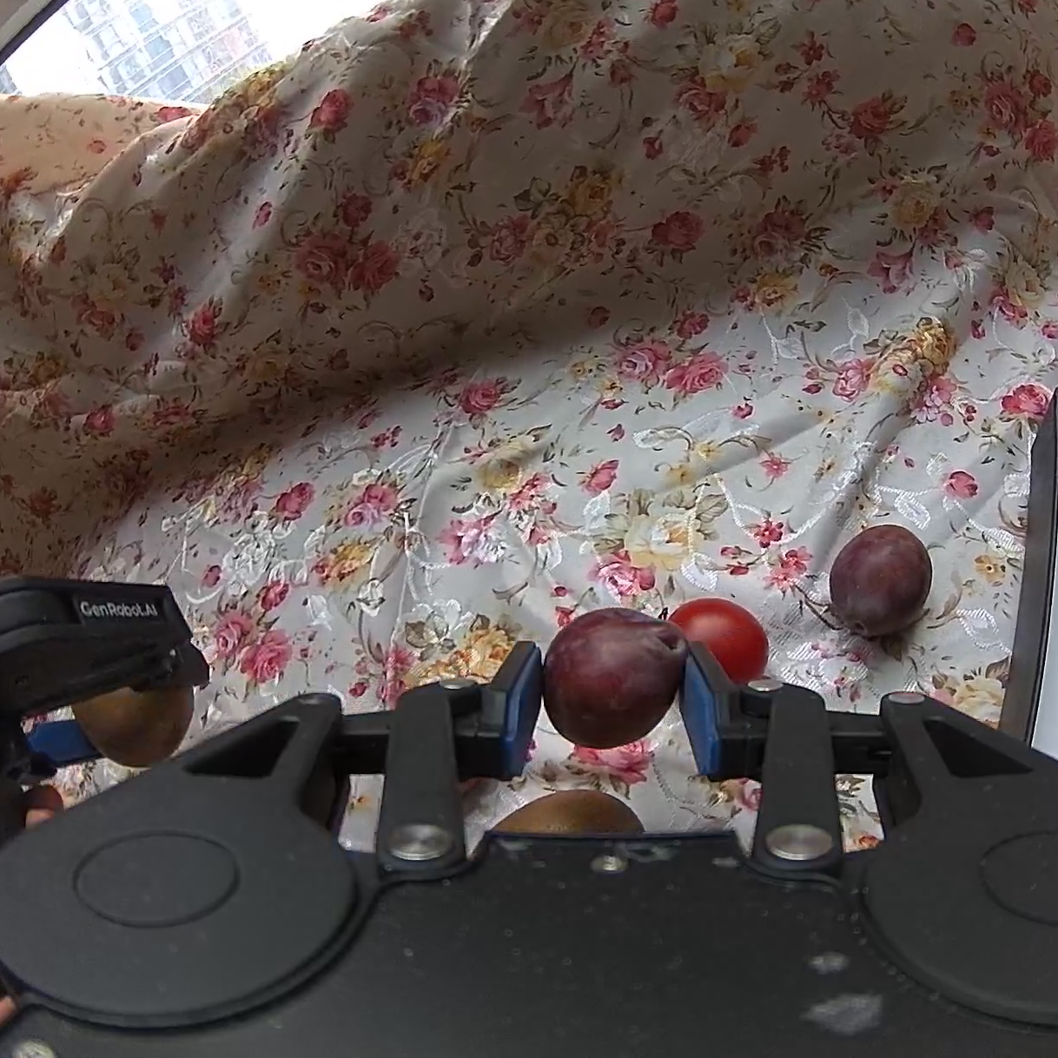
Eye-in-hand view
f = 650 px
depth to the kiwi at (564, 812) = 0.17 m
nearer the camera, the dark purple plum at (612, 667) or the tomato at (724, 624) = The dark purple plum
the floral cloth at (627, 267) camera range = 0.32 m
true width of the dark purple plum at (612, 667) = 0.03 m
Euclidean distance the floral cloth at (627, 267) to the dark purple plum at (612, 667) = 0.25 m
